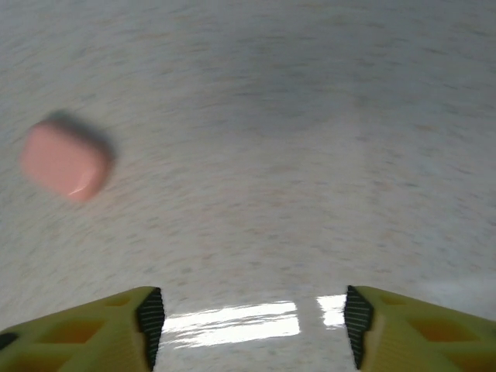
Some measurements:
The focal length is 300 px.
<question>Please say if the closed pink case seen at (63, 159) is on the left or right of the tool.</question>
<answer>I'm going with left.</answer>
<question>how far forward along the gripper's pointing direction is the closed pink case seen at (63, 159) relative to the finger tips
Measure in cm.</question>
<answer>12.0 cm more.</answer>
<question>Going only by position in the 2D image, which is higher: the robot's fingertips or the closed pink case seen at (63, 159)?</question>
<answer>The closed pink case seen at (63, 159) is higher in the 2D image.</answer>
